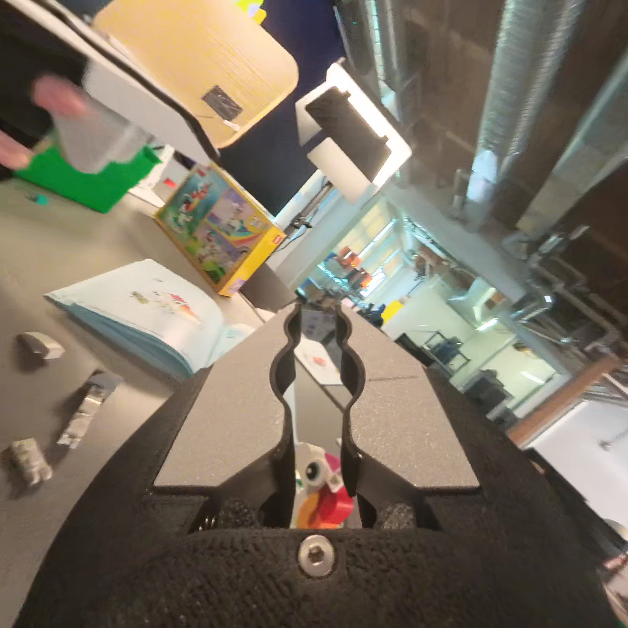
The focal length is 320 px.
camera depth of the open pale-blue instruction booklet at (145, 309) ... 0.285 metres
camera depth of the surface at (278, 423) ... 0.076 metres
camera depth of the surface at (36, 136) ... 0.179 metres
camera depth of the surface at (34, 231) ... 0.289 metres
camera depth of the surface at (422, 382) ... 0.088 metres
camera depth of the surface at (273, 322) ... 0.118 metres
